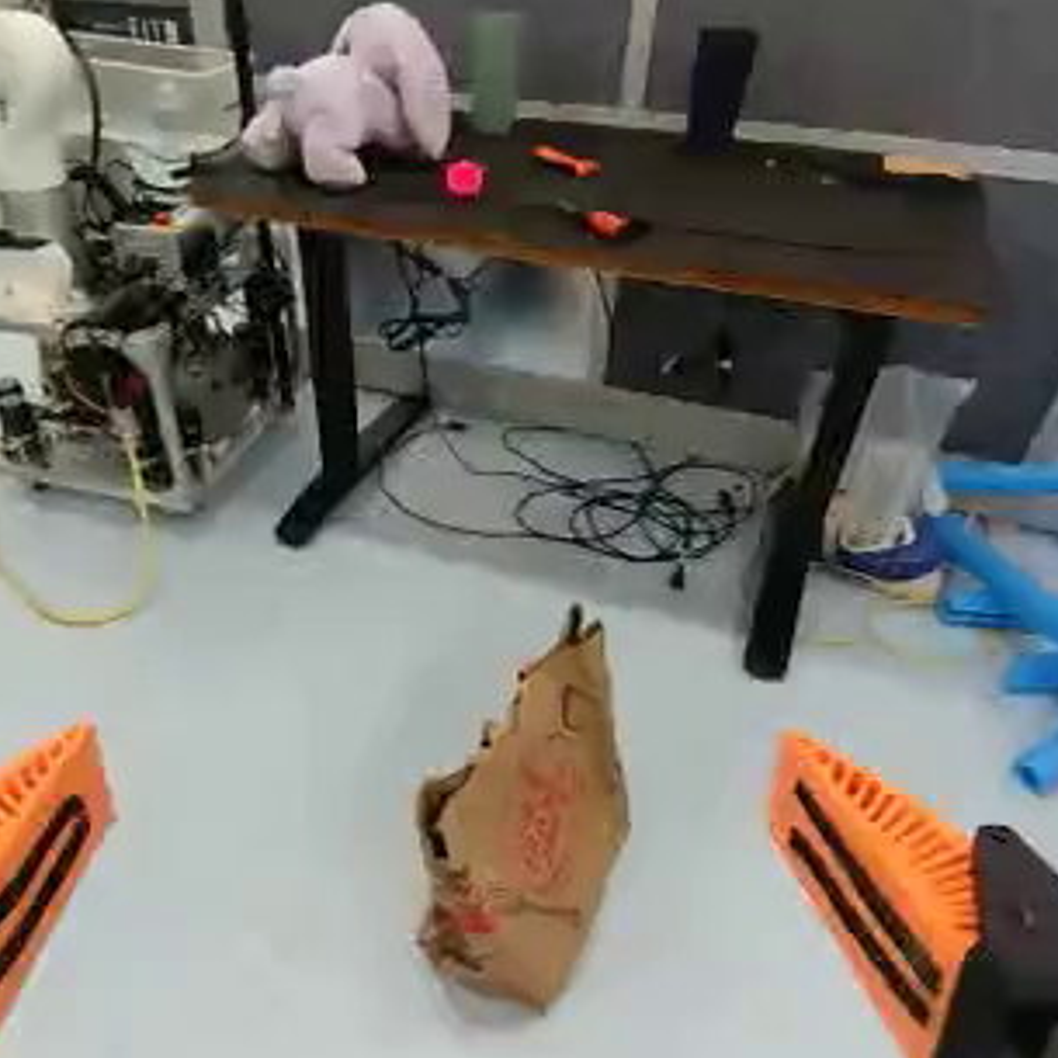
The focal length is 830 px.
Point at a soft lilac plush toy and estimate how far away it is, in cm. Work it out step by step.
Location: (376, 91)
Endpoints: (245, 139), (440, 68)
Size in the image = √((440 - 245)² + (139 - 68)²) = 208 px
Physical size ≈ 28.6 cm
Distance = focal length × physical size / size in the image = 830 × 28.6 / 208 = 114.1 cm
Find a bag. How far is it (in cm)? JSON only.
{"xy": [522, 830], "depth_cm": 89.4}
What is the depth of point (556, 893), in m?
0.940
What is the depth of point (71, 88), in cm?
109.5
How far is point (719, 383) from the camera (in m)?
1.667
